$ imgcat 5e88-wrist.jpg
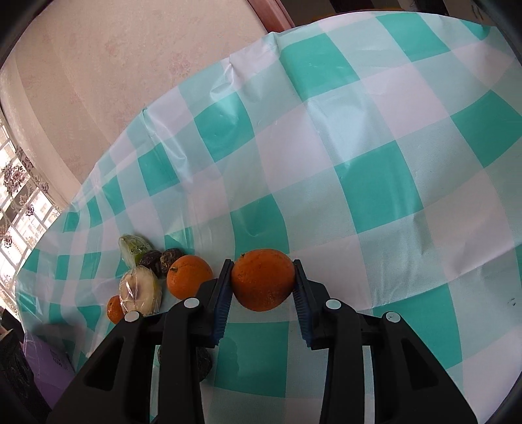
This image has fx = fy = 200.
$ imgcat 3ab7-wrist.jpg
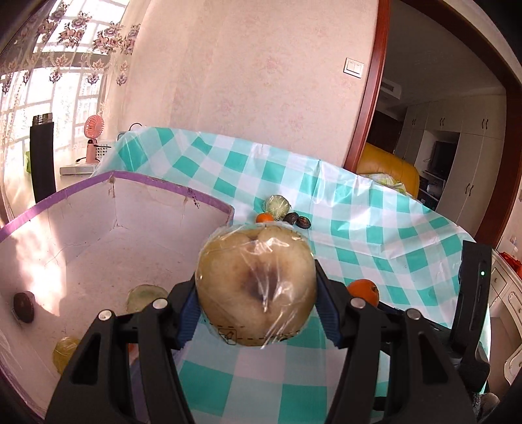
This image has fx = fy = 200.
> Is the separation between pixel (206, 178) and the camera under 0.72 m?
yes
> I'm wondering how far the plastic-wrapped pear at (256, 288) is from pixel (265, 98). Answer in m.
around 0.950 m
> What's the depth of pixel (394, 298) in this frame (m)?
around 0.326 m
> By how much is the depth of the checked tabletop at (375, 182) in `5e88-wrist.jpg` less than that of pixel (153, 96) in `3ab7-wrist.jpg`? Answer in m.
0.570 m
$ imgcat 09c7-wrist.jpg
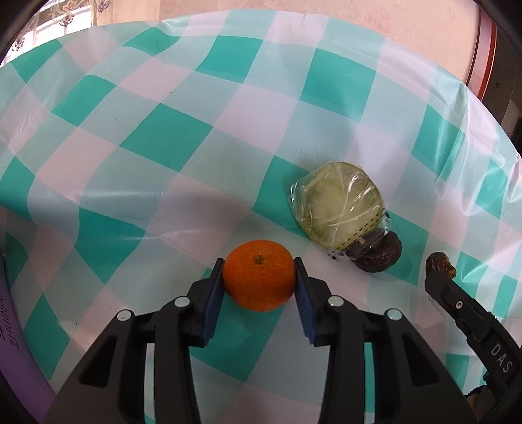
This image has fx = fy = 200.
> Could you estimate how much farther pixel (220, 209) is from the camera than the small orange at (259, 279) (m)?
around 0.042 m
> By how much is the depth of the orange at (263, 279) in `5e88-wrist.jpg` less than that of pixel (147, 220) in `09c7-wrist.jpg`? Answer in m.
0.030 m
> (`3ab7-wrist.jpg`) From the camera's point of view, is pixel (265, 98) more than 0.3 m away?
yes
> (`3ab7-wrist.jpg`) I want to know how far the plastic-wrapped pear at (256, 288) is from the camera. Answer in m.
around 0.086 m
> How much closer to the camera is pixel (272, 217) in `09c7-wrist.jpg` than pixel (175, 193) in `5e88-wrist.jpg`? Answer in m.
0.084 m
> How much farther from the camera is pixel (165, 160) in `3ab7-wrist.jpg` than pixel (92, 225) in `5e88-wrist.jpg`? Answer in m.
0.111 m
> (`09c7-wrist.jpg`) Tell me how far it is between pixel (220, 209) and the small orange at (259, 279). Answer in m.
around 0.061 m
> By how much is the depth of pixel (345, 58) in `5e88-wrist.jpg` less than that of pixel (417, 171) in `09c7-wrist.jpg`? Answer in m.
0.024 m
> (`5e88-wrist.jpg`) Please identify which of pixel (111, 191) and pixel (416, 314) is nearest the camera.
pixel (416, 314)
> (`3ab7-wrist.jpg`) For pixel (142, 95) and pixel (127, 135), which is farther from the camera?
pixel (142, 95)
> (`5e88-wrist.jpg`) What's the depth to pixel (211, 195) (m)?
around 0.215 m
